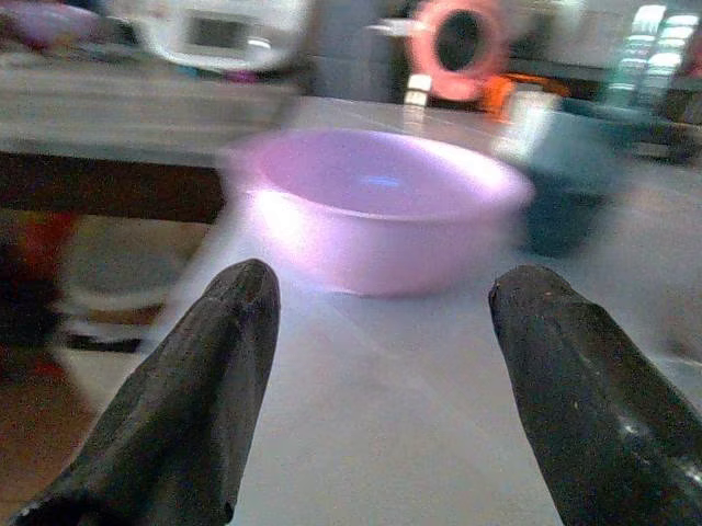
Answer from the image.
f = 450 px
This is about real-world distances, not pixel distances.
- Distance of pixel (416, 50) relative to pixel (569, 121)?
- Around 47.7 centimeters.
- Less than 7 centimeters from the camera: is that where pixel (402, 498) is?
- No.
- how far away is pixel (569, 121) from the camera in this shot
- Around 25.6 centimeters.
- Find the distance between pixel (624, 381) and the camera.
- Around 6.1 centimeters.
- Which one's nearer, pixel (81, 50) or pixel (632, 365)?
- Pixel (632, 365).
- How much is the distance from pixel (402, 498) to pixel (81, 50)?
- Around 97.3 centimeters.
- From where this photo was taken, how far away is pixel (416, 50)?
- Around 67.1 centimeters.
